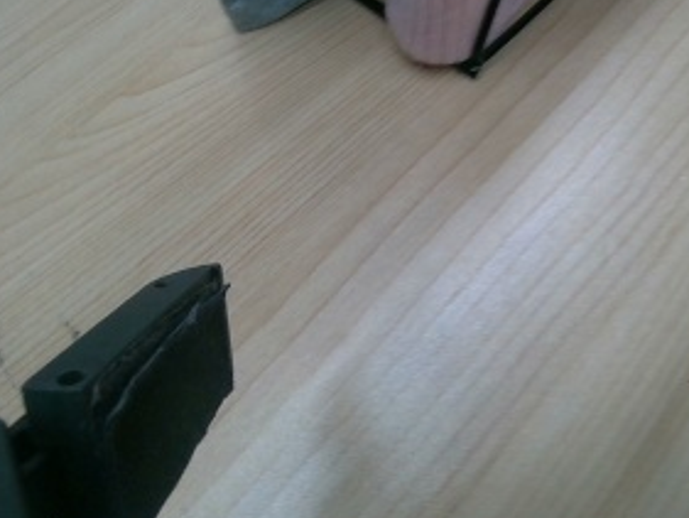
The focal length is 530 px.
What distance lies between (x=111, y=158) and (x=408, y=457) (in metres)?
0.142

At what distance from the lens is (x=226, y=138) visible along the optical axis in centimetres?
18.9

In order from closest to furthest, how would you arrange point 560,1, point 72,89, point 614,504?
point 614,504 < point 560,1 < point 72,89

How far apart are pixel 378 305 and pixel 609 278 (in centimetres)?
6.8

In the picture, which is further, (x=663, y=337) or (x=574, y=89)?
(x=574, y=89)

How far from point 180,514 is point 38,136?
0.142m

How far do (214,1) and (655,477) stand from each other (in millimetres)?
222

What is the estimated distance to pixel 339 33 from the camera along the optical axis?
0.650ft

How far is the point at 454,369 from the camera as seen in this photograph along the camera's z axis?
146 mm

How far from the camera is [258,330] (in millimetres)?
162

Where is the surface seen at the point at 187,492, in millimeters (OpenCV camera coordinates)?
(-41, 63, 149)

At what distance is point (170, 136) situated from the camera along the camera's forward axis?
194mm

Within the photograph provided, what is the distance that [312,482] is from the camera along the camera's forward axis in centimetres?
14.3

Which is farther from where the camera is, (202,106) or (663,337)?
(202,106)

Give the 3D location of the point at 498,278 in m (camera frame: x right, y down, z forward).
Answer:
(0.046, 0.006, 0.153)

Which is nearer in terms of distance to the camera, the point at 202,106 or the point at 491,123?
the point at 491,123

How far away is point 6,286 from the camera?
18.3cm

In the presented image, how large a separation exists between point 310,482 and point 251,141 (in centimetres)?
11.1

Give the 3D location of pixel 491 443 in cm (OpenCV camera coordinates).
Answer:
(3.9, 4.9, 13.7)

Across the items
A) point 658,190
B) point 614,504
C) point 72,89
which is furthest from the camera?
point 72,89

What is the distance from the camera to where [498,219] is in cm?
16.0

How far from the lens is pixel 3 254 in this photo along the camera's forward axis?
188 mm
